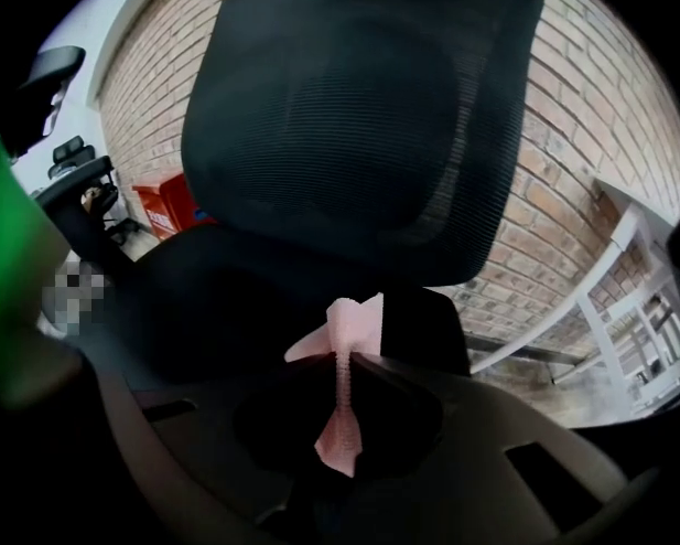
At what distance from the camera does the cloth located at (x=347, y=322) appear in cm? Digits only. 11.4
Which one is more distant from the lens: pixel (x=477, y=309) or pixel (x=336, y=378)? pixel (x=477, y=309)
Of pixel (x=270, y=180) and pixel (x=337, y=413), which sits deeper in the scene? pixel (x=270, y=180)
I'd like to know how much farther pixel (x=206, y=252) is than pixel (x=217, y=132) from where the camera is. (in cm) Digits only. 6.2
